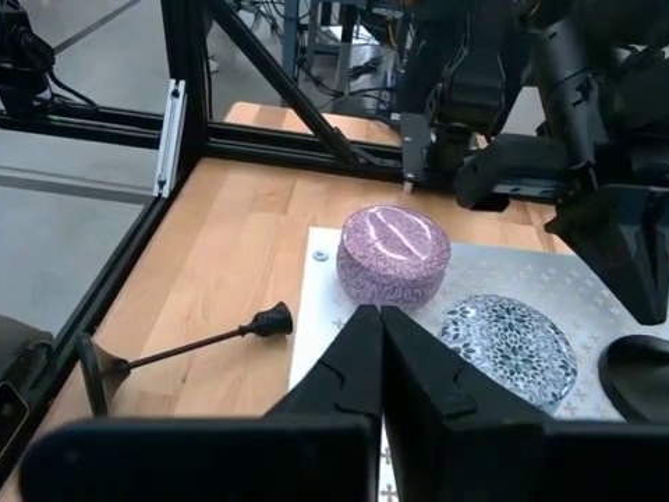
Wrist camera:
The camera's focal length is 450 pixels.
the depth at the spot at 501,96? A rough figure will do.
0.5 metres
Find the depth of the spot at 108,43. A rough figure will do.
2.9 metres
Quick sanity check: the spot at 630,357 more than 0.18 metres out from the camera?
Yep
